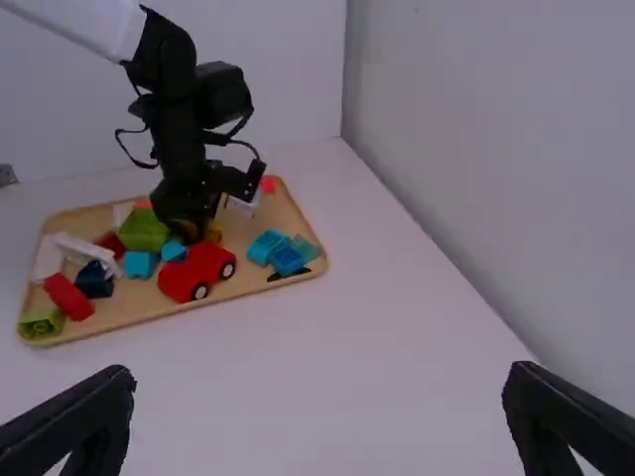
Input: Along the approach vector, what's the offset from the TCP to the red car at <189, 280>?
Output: 33.5 centimeters.
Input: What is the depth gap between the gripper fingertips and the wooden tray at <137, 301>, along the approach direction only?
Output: 32.9 centimeters.
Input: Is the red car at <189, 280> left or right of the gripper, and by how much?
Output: Left: 16.0 centimeters.
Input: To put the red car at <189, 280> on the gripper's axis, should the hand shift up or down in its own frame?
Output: Down.
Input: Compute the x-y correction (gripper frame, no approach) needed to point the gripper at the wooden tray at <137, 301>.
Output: Left: 22.7 centimeters, down: 20.3 centimeters.
